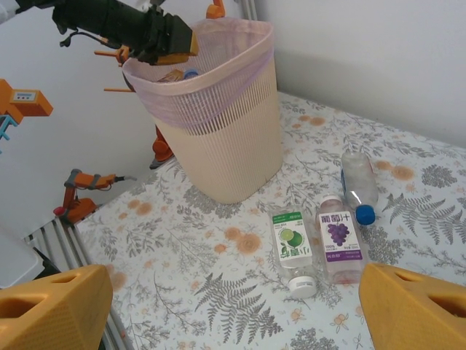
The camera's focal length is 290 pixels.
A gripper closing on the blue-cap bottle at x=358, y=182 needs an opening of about 5.8cm.
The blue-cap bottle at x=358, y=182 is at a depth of 52.1cm.
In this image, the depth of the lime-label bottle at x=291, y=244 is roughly 47.3cm.
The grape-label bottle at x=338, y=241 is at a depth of 45.7cm.
